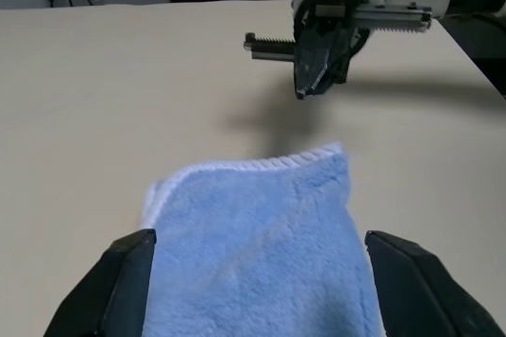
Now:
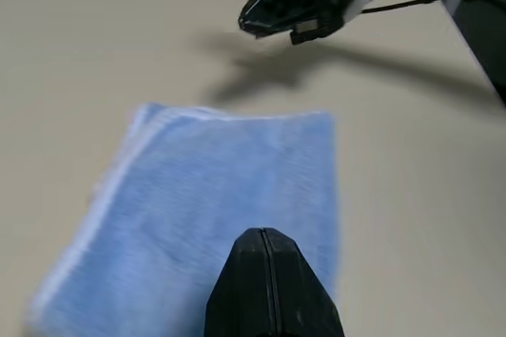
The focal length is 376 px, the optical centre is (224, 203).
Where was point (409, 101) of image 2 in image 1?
[421, 137]
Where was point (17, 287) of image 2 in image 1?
out of view
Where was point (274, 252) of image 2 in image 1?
on the gripper
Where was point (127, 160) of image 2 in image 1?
hidden
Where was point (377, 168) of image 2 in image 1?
[403, 230]
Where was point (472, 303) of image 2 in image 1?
out of view
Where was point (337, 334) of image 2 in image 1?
on the gripper
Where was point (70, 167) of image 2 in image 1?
hidden
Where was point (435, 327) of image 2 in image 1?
out of view
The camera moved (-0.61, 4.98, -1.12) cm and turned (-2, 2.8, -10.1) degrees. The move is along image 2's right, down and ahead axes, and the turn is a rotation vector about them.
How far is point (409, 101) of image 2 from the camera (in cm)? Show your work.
In image 1: (421, 137)
Lens distortion: small
Without the rotation = (421, 137) rotated by (2, -2.8, 10.1) degrees = (409, 159)
Disparity in y = 159 − 101 = 58 px
Pixels from centre = 159 − 203 = -44 px
Depth = (focal length × move down − pixels from centre × move ahead) / disparity = (376 × 4.98 − (-44) × (-1.12)) / 58 = (1872.48 − 49.28) / 58 = 1823.2 / 58 = 31.4 cm
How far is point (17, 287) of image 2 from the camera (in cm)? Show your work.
In image 1: out of view, so can't triangulate
Depth ≈ 16.2 cm
